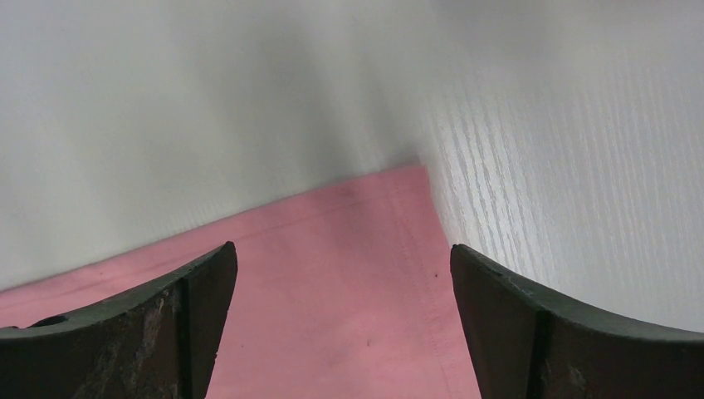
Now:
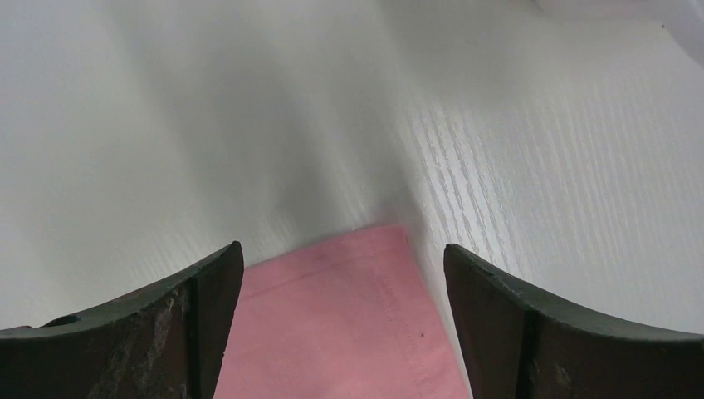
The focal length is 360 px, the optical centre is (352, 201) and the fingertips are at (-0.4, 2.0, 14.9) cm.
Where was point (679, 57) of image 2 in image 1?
out of view
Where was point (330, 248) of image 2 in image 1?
[354, 186]
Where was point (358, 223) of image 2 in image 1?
[382, 164]
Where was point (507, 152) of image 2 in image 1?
[530, 105]
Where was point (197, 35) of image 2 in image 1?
out of view
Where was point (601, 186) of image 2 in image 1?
[622, 144]
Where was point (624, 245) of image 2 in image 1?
[641, 205]
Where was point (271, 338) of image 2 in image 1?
[293, 268]
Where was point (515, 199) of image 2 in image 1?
[535, 151]
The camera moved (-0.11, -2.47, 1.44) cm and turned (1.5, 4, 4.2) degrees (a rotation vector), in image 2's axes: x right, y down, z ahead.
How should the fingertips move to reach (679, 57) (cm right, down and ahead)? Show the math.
In image 1: out of view, so can't triangulate
Depth by eye: about 15.6 cm
Right of the camera: about 14.4 cm
Down from the camera: about -6.3 cm
Offset = (right, down, depth) - fingertips = (14.4, -6.3, 15.6) - (-0.4, 2.0, 14.9) = (14.8, -8.3, 0.7) cm
Between the fingers? no
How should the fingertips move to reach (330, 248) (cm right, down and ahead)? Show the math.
In image 1: (354, 186)
Lens distortion: small
With the camera's turn undone = (354, 186) rotated by (-1.5, -4, -4.2) degrees = (328, 196)
Disparity in y = 196 - 248 = -52 px
Pixels from centre = 196 - 201 = -5 px
Depth = (focal length * move down - pixels from centre * move ahead) / disparity = (360 * (-2.47) - (-5) * 1.44) / (-52) = (-889.2 - (-7.2)) / (-52) = -882 / (-52) = 17.0 cm
Right of the camera = (x - centre x) * depth / focal length = (330 - 352) * 17.0 / 360 = -1.0 cm
Down from the camera = (y - centre y) * depth / focal length = (248 - 201) * 17.0 / 360 = 2.2 cm
Offset = (right, down, depth) - fingertips = (-1.0, 2.2, 17.0) - (-0.4, 2.0, 14.9) = (-0.6, 0.2, 2.1) cm
Between the fingers? maybe
